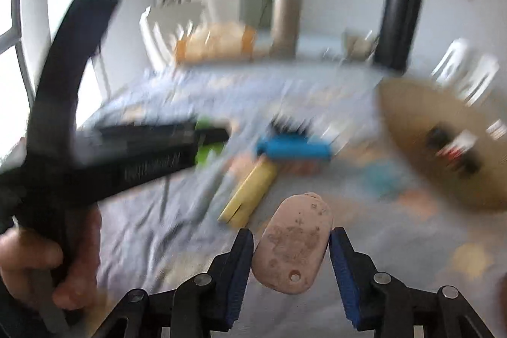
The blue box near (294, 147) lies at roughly 22.8cm from the camera.
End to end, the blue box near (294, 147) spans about 7.6cm.
